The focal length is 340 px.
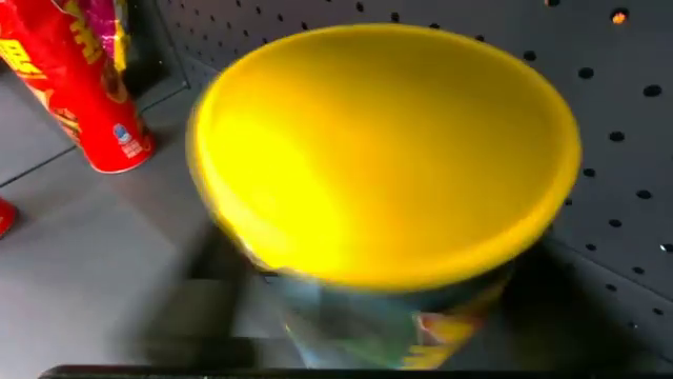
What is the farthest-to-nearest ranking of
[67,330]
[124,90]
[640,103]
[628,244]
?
[124,90], [67,330], [628,244], [640,103]

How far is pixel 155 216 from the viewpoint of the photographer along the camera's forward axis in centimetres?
30.9

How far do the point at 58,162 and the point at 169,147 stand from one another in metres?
0.11

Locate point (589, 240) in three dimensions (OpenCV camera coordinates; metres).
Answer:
(0.158, 0.030, 0.214)

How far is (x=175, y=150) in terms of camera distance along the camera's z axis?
36.6 centimetres

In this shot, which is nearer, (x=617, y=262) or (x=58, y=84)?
(x=617, y=262)

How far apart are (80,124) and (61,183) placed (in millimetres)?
80

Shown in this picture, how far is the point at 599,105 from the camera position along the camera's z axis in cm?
17.3

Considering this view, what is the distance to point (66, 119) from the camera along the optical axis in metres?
0.29

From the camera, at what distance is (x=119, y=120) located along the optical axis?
0.31m

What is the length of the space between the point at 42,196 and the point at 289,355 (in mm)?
284

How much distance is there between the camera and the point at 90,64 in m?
0.27

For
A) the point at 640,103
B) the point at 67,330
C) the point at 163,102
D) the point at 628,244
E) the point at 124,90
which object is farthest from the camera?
the point at 163,102

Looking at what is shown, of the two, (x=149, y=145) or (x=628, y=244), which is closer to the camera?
(x=628, y=244)

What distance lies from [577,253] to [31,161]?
51.1 centimetres

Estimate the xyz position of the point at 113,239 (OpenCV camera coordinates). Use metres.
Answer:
(-0.189, 0.040, 0.293)

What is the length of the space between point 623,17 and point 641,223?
0.11 m

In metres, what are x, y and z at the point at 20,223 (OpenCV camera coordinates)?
(-0.279, 0.028, 0.305)

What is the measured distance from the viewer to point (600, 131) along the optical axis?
0.18 m

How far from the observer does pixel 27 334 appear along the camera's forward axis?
0.24m

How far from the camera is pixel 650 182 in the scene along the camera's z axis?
0.18m

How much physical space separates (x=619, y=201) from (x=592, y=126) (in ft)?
0.15

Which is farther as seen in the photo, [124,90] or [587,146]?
[124,90]
